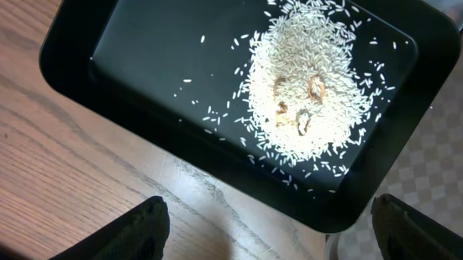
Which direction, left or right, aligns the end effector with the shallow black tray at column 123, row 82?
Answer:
Left, I think.
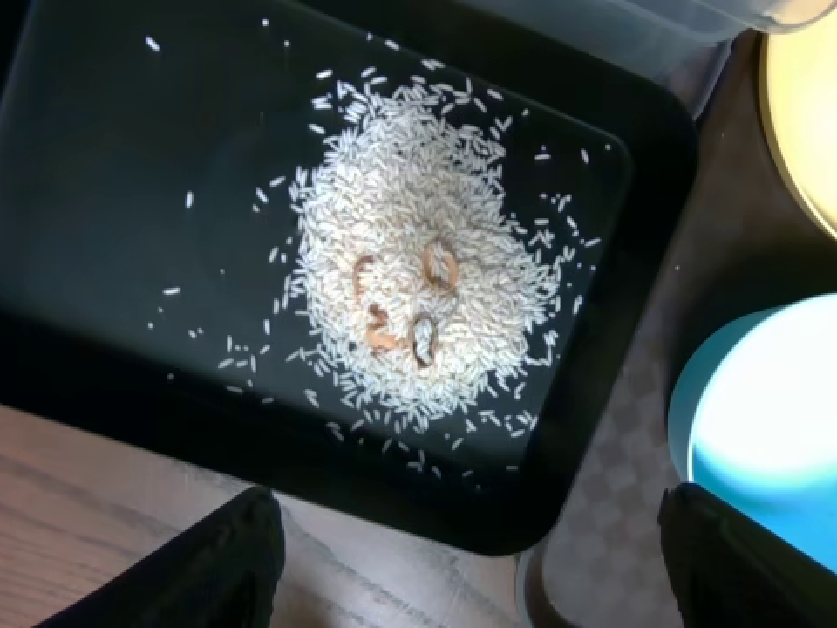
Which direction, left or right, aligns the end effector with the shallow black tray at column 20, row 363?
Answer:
Left, I think.
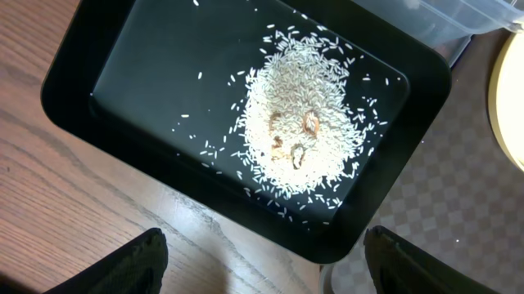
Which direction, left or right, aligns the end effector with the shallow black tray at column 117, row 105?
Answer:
Left, I think.
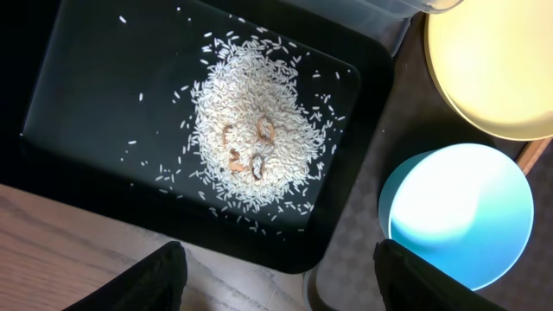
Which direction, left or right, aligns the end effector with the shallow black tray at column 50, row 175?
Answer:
Left, I think.
